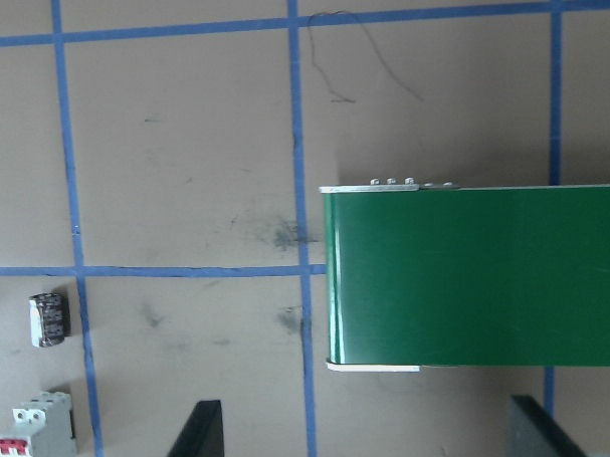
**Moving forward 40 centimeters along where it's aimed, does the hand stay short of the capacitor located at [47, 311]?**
No

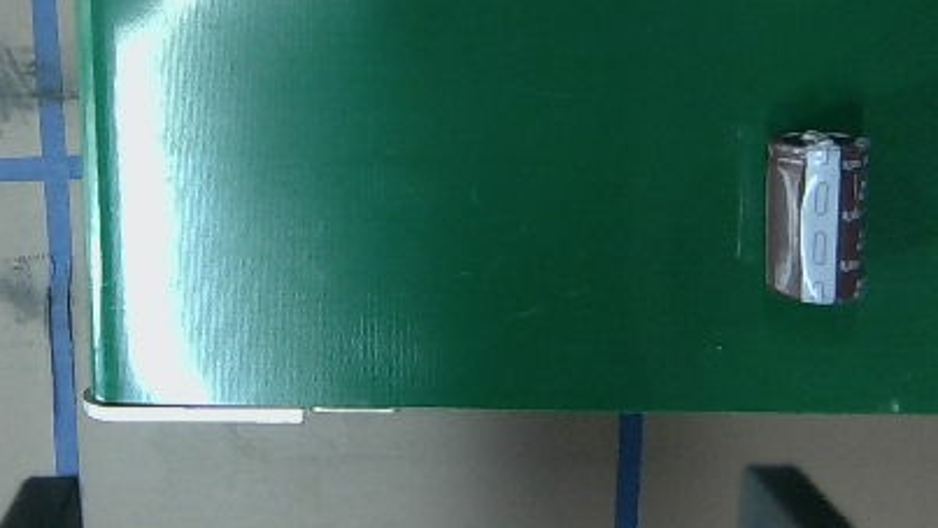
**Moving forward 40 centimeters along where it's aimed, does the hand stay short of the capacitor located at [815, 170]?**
No

